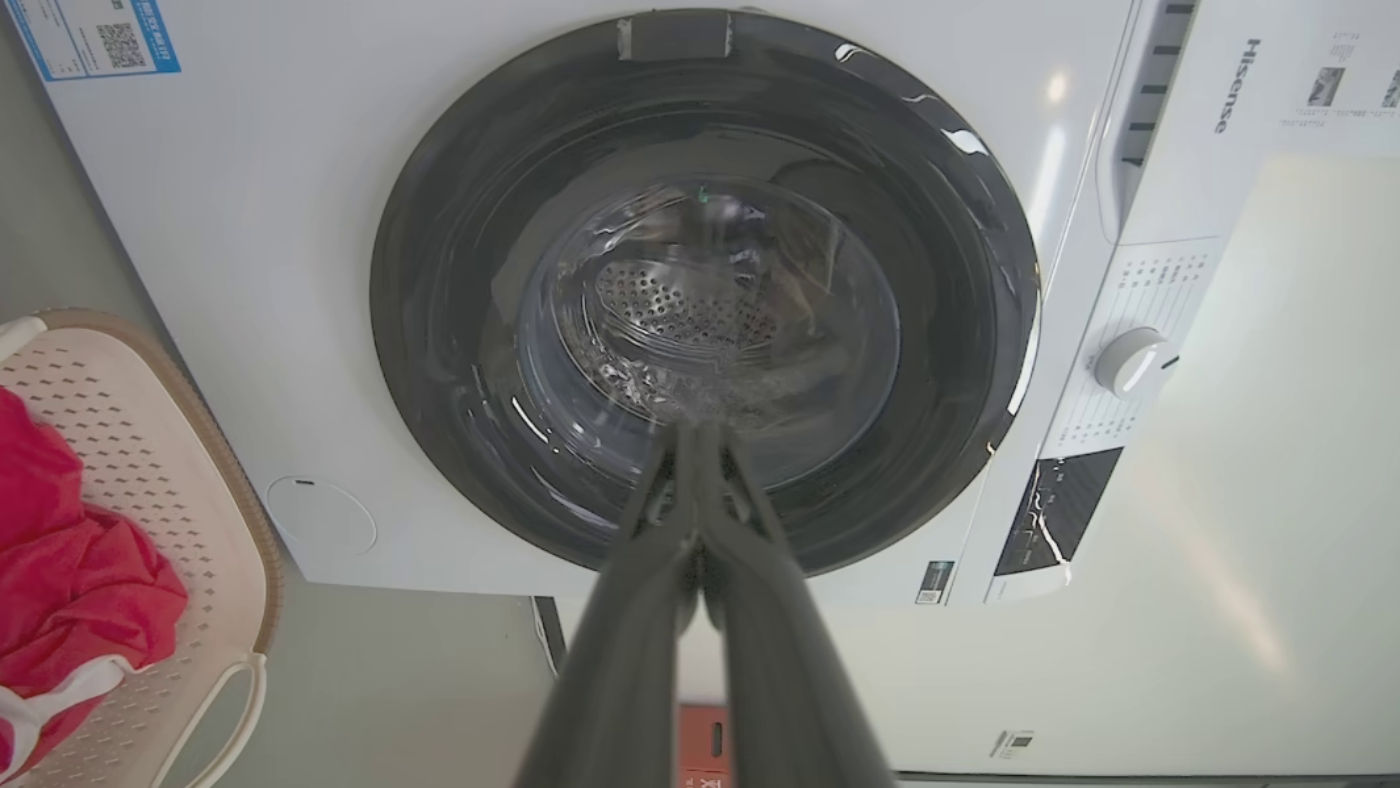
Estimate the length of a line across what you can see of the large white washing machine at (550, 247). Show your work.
True size ≈ 89.5 cm
Edge pixels: (126, 247), (1221, 247)
Size in pixels = 1221 - 126 = 1095 px
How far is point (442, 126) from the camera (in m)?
0.430
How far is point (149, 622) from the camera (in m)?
0.451
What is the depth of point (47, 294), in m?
0.477
